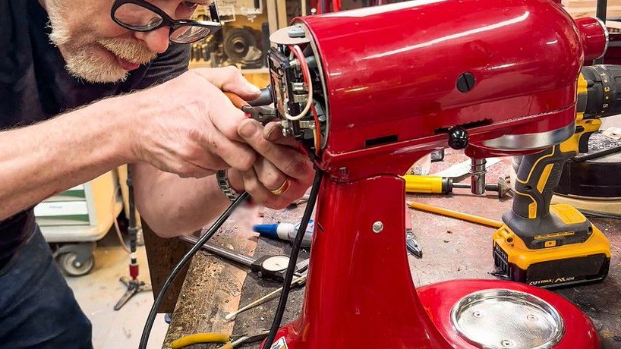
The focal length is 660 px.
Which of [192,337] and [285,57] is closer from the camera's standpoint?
[285,57]

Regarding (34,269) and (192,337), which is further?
(34,269)

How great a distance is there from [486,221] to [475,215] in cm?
4

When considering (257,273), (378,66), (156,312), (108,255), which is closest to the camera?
(378,66)

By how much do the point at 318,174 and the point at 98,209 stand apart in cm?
214

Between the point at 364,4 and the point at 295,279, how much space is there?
6.42 ft

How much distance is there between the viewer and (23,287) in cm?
125

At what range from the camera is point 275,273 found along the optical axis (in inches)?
44.3

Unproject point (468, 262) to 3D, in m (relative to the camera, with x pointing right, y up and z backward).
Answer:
(0.28, -0.16, -1.18)

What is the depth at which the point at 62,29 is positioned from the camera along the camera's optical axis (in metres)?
1.00

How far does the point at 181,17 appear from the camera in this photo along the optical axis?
1037mm

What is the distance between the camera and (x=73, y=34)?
1.01 m

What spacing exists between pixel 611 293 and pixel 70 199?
223cm

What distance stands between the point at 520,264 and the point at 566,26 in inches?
18.1

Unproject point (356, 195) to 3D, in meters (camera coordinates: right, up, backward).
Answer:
(0.06, -0.02, -0.79)

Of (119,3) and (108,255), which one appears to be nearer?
(119,3)

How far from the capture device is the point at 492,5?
2.46 ft

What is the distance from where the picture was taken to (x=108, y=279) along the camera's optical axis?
2.87 m

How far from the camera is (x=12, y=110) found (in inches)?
41.2

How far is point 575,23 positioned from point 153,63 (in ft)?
2.37

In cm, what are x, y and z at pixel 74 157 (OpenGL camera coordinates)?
(-29, 2, -81)

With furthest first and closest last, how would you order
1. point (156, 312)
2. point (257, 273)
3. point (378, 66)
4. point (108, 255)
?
point (108, 255) → point (257, 273) → point (156, 312) → point (378, 66)

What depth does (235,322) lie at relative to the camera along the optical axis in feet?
3.42
